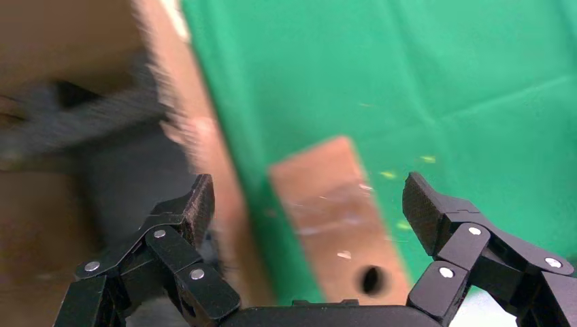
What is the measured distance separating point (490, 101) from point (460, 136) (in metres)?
0.040

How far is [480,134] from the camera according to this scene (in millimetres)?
263

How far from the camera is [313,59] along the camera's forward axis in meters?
0.268

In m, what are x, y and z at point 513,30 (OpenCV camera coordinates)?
(0.196, -0.120, 0.257)

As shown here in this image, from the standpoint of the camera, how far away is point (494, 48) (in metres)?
0.259

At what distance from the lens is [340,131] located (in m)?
0.268

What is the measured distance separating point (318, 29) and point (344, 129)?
3.64 inches

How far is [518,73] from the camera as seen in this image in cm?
25.7

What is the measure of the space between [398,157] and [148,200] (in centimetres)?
32.2

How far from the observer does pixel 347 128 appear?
26.9 centimetres

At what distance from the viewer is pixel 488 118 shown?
26.2 centimetres

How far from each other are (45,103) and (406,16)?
43.6 centimetres

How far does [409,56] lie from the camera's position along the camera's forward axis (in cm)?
26.4

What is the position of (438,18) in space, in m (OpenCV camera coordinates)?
(0.133, -0.133, 0.262)

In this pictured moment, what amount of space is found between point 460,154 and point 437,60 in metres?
0.086

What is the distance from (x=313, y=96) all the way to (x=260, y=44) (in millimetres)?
67

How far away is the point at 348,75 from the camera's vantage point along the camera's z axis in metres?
0.267

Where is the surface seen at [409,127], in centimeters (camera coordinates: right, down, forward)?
(10.9, -3.6, 26.7)
